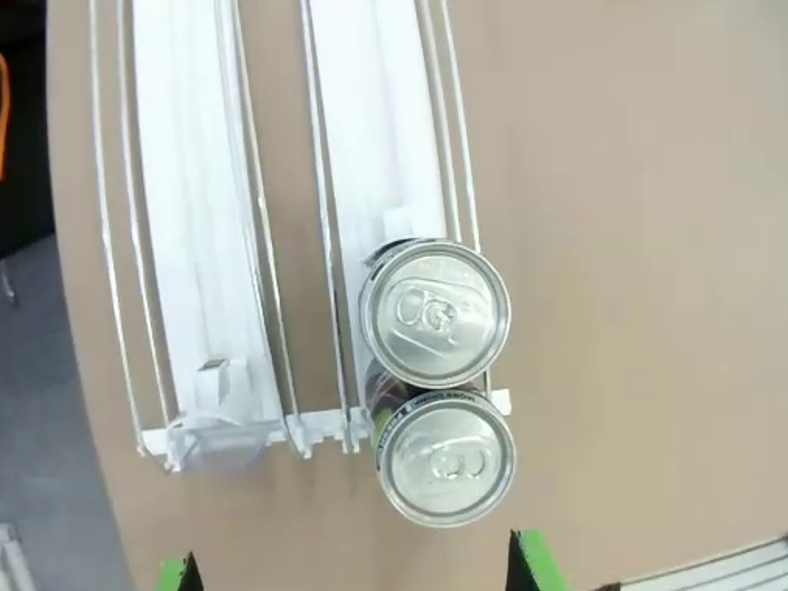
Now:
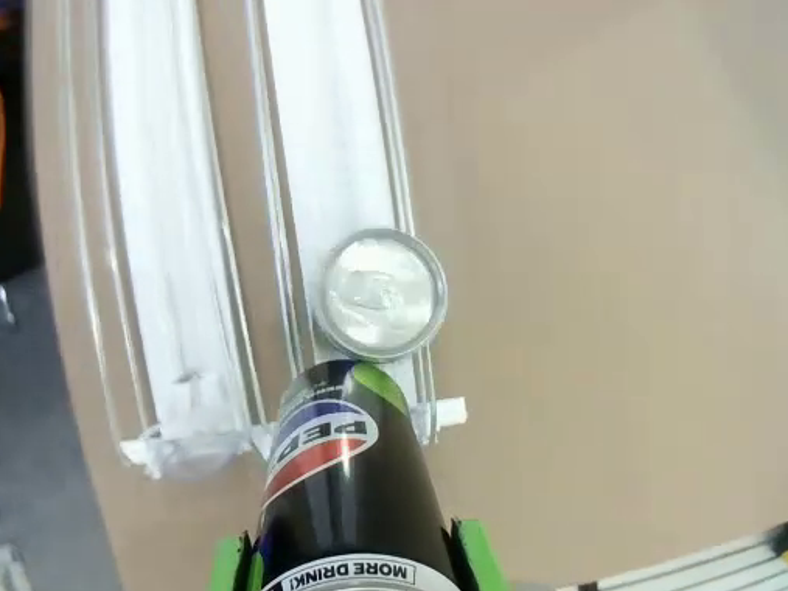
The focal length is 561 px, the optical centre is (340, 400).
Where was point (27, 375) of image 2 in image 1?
[26, 352]
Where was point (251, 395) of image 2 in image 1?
[282, 384]
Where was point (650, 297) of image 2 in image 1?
[694, 294]
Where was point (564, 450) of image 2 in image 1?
[603, 448]
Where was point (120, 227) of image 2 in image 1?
[143, 201]
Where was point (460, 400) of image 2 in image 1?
[505, 392]
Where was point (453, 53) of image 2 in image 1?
[505, 31]
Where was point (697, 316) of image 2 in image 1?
[737, 315]
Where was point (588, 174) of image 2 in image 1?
[638, 165]
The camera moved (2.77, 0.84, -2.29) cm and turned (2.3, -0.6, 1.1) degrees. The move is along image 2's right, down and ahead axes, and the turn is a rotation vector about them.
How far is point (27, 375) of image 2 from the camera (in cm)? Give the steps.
Match in image 1: (26, 352)
Lens distortion: too large to triangulate
Depth ~ 133.4 cm
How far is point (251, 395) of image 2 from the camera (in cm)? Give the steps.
Match in image 1: (282, 384)
Lens distortion: small
With the camera's turn undone = (282, 384) rotated by (-2.3, 0.6, -1.1) degrees = (288, 408)
Shift in x = 288 - 251 = 37 px
Pixels from centre = 288 - 340 = -52 px
Depth = (focal length * move right - pixels from centre * move ahead) / shift = (561 * 2.77 - (-52) * (-2.29)) / 37 = (1553.97 - 119.08) / 37 = 1434.89 / 37 = 38.8 cm
